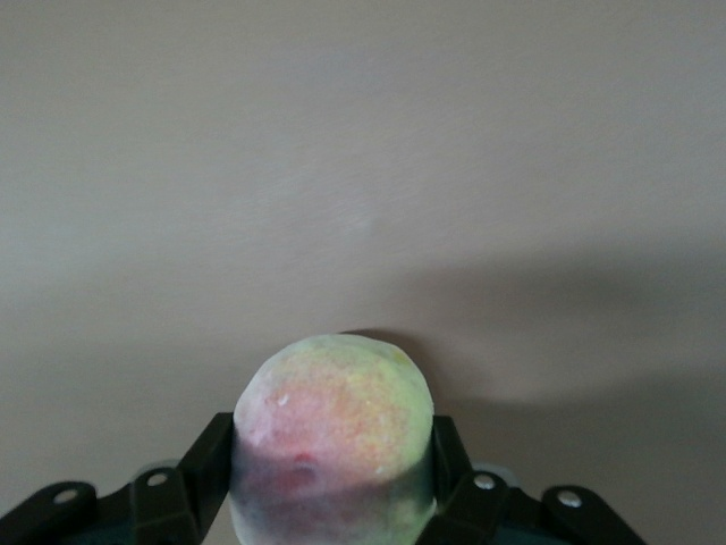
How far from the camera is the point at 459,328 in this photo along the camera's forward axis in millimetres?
174

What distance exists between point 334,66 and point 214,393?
0.15 metres

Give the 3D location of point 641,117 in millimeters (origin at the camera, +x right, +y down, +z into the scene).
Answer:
(100, -57, 158)

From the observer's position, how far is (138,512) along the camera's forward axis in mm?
99

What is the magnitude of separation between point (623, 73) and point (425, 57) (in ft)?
0.24

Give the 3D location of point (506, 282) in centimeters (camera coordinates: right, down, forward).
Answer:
(5.4, 0.3, 17.0)

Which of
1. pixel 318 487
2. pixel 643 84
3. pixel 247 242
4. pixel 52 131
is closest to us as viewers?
pixel 318 487

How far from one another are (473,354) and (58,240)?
0.20 metres

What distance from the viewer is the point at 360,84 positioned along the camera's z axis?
0.18 meters

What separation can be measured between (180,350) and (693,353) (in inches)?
8.18

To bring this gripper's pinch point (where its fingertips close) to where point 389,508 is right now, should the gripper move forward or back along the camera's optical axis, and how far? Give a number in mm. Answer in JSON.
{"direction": "back", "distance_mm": 40}

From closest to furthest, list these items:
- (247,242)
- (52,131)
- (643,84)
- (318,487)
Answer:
1. (318,487)
2. (643,84)
3. (247,242)
4. (52,131)

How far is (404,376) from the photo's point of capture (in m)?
0.14

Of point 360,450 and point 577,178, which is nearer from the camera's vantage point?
point 360,450

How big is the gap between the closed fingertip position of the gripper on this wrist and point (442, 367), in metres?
0.05

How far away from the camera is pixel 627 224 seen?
0.16 metres

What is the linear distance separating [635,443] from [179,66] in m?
0.24

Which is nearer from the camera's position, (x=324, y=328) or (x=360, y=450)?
(x=360, y=450)

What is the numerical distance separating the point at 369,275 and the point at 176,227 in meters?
0.09

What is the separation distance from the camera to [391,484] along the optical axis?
124mm

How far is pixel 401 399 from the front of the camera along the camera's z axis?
0.13 m

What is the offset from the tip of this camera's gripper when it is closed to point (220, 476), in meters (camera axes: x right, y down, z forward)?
(-0.035, 0.003, -0.027)

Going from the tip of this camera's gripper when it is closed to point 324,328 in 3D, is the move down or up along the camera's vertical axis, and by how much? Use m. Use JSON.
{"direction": "up", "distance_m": 0.037}

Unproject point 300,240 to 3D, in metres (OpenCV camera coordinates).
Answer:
(-0.028, -0.015, 0.187)

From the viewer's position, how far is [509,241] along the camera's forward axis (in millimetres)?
169

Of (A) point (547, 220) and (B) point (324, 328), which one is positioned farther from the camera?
(B) point (324, 328)

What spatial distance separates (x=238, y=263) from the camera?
0.19 metres
